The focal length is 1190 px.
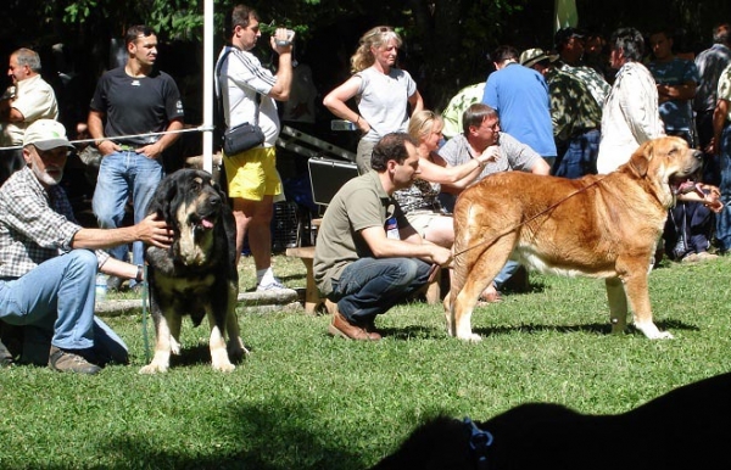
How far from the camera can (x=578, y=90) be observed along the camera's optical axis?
11.8 metres

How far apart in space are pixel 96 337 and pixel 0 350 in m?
0.57

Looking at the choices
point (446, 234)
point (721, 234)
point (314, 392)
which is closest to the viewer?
point (314, 392)

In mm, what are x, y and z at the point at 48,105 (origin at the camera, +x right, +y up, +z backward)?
(-2868, 1173, -10719)

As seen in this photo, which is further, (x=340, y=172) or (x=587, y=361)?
(x=340, y=172)

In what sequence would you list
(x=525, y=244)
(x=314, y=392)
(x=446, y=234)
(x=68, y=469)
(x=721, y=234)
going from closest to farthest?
(x=68, y=469), (x=314, y=392), (x=525, y=244), (x=446, y=234), (x=721, y=234)

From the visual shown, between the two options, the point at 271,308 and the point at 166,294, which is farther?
the point at 271,308

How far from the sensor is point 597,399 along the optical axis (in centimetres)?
584

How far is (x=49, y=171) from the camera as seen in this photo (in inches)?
271

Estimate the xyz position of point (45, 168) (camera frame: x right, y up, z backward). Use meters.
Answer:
(-1.85, 0.39, -6.88)

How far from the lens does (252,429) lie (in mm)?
5457

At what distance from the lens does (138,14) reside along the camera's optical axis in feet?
42.4

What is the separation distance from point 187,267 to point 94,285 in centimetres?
57

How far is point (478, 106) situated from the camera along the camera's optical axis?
9516 mm

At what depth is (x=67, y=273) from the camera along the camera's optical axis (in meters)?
6.70

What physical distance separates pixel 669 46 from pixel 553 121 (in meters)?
1.58

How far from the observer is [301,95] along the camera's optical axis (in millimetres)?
14039

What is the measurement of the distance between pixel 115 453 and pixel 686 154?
4343mm

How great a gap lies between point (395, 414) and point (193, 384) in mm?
1323

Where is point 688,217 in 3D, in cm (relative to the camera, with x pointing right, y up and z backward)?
(329, 18, -1207)

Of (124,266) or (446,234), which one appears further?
(446,234)

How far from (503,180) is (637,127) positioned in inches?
106

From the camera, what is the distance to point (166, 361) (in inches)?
271
